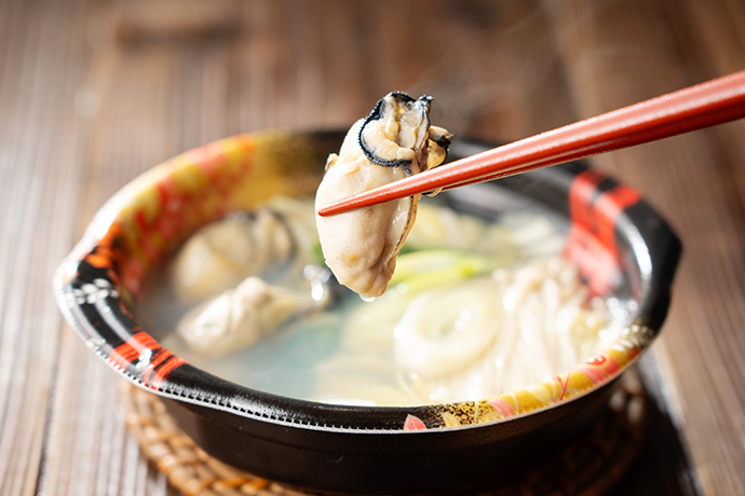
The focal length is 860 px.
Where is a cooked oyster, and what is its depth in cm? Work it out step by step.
Pixel: (367, 170)
Endpoints: (346, 285), (406, 95)
Size in pixels = sqrt((406 - 346)^2 + (285 - 95)^2) = 199 px
True size: about 5.5 cm
Distance from the camera = focal length * true size / size in pixels = 860 * 5.5 / 199 = 23.8 cm
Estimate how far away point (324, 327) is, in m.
0.32
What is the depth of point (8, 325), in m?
0.34
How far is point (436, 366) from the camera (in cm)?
29.7
